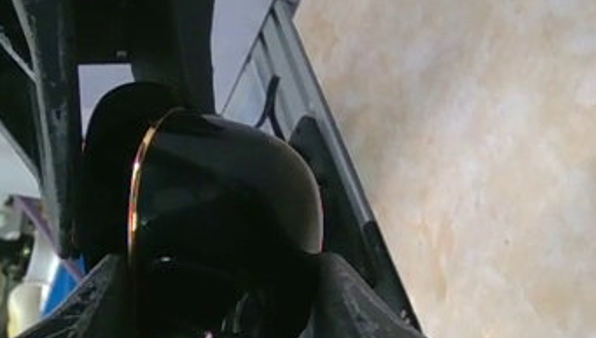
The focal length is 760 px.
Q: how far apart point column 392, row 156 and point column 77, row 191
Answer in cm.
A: I get 37.6cm.
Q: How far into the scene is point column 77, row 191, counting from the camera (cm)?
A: I'd say 14.7cm.
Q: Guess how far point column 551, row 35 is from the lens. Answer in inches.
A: It's about 15.4in away.
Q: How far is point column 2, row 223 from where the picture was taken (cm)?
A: Point column 2, row 223 sits about 135.3cm away.
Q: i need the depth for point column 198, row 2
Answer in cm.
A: Point column 198, row 2 sits about 16.4cm away.
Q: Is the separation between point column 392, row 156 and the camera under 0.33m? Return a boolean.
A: false
